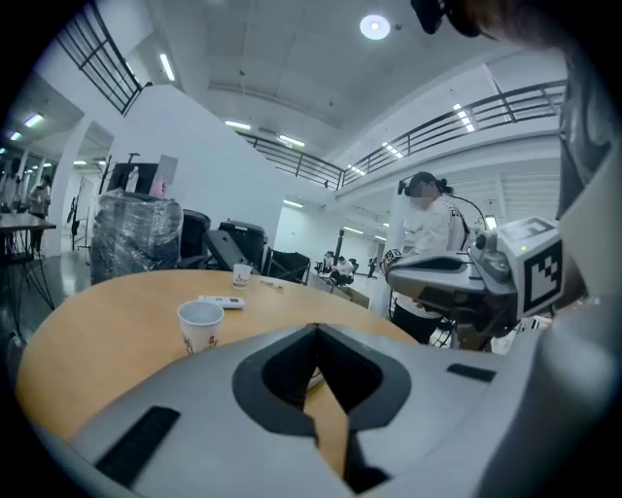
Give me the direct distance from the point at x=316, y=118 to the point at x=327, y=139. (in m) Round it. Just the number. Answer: 1.1
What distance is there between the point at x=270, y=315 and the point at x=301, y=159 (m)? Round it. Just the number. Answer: 4.5
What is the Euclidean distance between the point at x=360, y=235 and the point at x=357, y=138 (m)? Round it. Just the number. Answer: 3.5
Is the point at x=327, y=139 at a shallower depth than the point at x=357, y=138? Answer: no
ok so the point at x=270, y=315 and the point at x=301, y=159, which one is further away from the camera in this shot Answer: point at x=301, y=159
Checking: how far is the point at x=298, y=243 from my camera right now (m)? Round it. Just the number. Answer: 5.0
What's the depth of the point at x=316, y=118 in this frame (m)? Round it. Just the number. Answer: 4.4
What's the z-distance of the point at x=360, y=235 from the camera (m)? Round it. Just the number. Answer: 5.5
